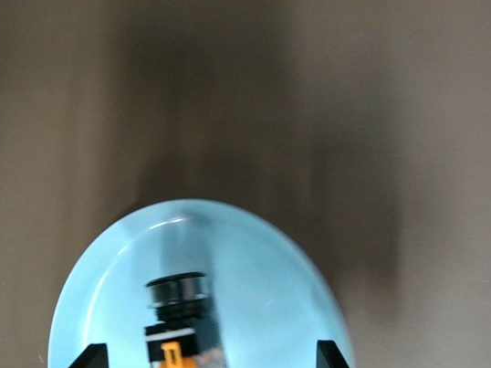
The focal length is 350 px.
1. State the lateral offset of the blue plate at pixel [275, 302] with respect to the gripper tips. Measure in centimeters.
Right by 3.1 centimeters
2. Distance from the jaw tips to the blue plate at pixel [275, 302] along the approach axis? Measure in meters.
0.032 meters
